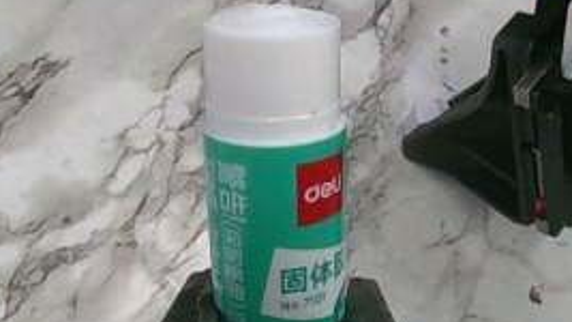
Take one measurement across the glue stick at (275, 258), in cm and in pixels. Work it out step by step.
Real size ~ 1.8 cm
Edge pixels: (212, 259), (345, 257)
Size in pixels = sqrt((345 - 212)**2 + (259 - 257)**2) = 133 px
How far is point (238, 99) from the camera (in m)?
0.103
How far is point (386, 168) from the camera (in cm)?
42.9
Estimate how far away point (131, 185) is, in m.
0.377
